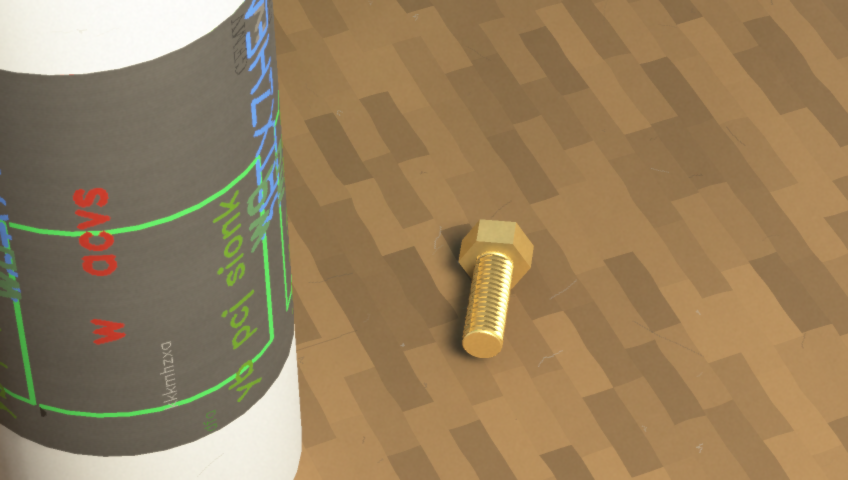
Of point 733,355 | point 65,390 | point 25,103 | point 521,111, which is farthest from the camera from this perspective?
point 521,111

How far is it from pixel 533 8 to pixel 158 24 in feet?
0.855

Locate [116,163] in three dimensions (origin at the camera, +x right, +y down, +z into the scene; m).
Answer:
(-0.060, -0.015, 0.546)

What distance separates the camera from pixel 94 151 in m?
0.543

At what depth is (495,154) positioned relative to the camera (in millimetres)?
732

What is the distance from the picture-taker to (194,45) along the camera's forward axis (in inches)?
21.11

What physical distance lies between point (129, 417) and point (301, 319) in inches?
3.93

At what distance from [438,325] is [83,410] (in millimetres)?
120

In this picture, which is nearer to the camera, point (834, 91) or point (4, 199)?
point (4, 199)

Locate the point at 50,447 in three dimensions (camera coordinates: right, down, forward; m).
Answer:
(-0.081, 0.045, 0.608)

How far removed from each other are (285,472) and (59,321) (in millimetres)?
89

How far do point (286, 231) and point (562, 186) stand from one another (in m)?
0.133

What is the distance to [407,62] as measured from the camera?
2.488 feet

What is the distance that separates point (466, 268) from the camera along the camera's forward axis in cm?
69.4

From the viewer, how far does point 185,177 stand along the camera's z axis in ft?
1.826

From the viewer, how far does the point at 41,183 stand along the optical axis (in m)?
0.550

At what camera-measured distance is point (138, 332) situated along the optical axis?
58.0 cm

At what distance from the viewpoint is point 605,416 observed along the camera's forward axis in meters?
0.666

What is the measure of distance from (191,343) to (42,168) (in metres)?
0.061

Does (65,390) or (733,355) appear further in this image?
(733,355)

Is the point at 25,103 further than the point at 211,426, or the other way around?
the point at 211,426

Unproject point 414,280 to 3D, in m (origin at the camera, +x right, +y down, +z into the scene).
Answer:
(-0.002, 0.010, 0.699)

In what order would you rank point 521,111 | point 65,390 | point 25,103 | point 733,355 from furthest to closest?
1. point 521,111
2. point 733,355
3. point 65,390
4. point 25,103
